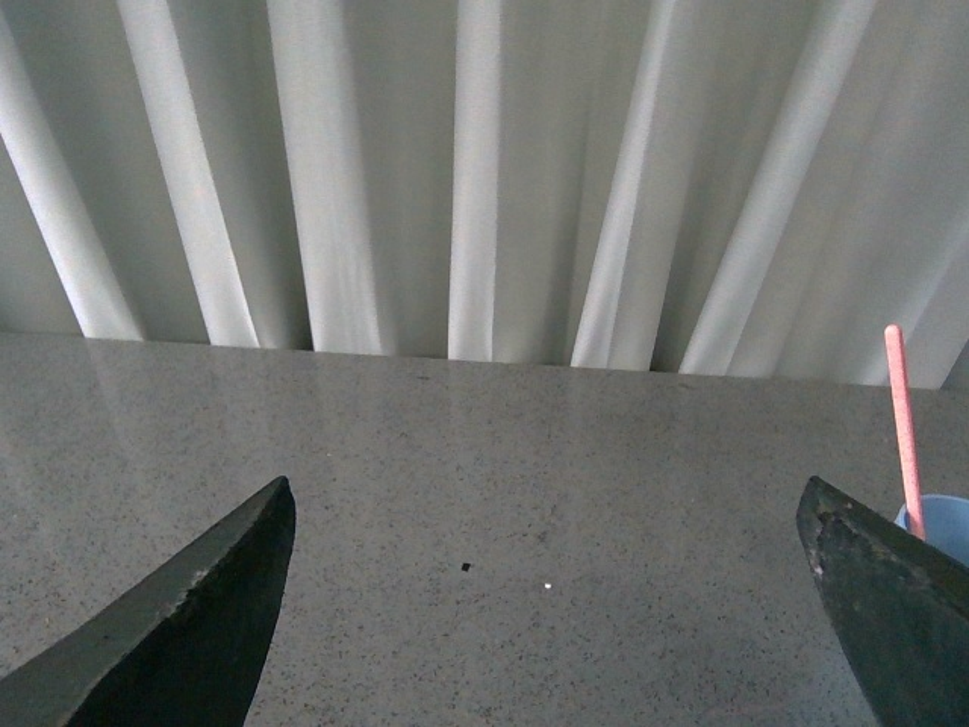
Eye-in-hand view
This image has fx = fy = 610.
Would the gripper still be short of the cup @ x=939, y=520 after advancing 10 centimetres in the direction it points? yes
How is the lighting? Dim, soft and greyish
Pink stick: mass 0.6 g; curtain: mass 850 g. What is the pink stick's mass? The pink stick's mass is 0.6 g.
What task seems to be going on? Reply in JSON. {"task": "unclear", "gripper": "open and empty", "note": "no object is being handled"}
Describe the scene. A speckled grey surface stretches back to a pale, pleated curtain. Two dark gripper fingers reach in from the lower left and lower right. At the right edge, a pink stick stands in a blue container that is partly out of view.
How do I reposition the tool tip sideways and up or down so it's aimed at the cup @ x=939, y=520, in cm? 26.5 centimetres right and 18.7 centimetres down
